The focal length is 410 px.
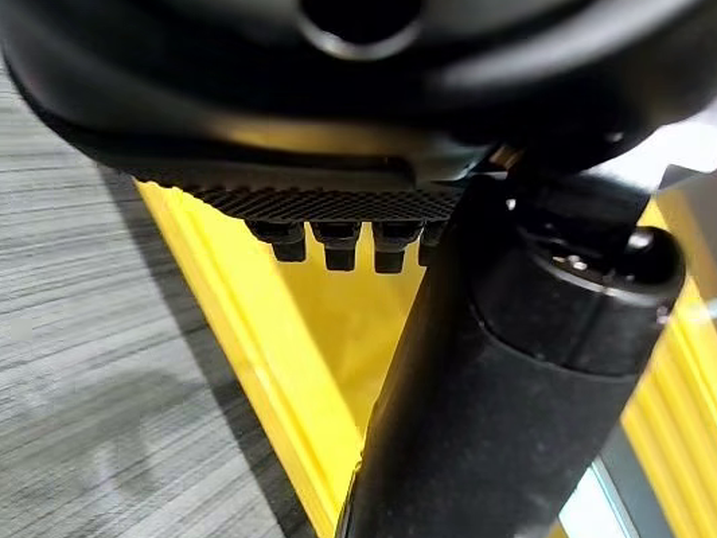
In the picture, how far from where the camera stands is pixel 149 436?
1.766 feet

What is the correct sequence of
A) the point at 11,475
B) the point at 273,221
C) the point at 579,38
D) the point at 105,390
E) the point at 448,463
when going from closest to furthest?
the point at 579,38 → the point at 448,463 → the point at 273,221 → the point at 11,475 → the point at 105,390

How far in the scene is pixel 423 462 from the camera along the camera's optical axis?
7.9cm

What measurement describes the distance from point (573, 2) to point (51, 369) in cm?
62.5

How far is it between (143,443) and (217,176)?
578 mm

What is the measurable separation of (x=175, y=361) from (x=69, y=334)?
130 mm

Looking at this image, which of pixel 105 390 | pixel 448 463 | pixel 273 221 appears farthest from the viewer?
pixel 105 390

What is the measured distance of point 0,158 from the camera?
0.557 metres

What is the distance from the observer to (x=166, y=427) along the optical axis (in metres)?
0.553

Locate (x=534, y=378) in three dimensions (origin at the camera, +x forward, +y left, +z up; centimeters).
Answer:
(6.6, -2.9, -1.8)

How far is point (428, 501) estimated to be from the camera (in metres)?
0.081

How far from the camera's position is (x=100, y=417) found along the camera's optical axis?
515 mm

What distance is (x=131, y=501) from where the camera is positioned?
19.78 inches

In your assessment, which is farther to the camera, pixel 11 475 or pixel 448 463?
pixel 11 475

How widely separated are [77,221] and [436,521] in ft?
2.139

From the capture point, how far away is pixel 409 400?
7.9 centimetres

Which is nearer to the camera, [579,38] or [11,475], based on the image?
[579,38]

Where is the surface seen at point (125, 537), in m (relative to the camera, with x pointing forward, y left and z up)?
(0.488, 0.282, -0.325)

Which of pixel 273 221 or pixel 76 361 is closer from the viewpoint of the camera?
pixel 273 221

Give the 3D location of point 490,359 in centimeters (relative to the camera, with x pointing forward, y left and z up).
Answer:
(6.7, -2.2, -1.5)

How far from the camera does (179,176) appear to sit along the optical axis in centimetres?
7.3

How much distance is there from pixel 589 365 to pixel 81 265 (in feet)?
2.118
